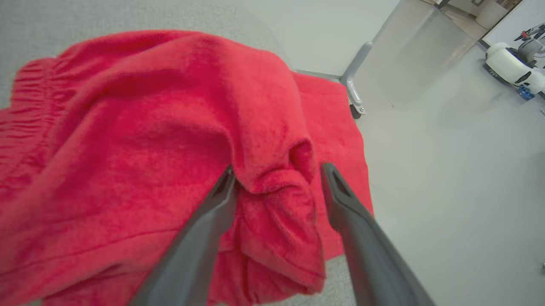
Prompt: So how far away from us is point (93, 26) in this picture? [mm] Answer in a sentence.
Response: Along the camera's viewing axis, point (93, 26) is 200 millimeters out.

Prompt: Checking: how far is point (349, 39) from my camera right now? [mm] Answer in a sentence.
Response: Seen from the camera, point (349, 39) lies at a depth of 746 millimeters.

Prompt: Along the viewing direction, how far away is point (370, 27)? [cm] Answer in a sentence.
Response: From the lens, point (370, 27) is about 71.1 centimeters away.

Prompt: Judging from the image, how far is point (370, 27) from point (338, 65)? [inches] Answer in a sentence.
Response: The actual distance between point (370, 27) and point (338, 65) is close to 6.7 inches.

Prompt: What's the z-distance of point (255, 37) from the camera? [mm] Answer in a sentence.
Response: Point (255, 37) has a depth from the camera of 306 millimeters.

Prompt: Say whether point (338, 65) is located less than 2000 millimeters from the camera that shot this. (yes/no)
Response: yes

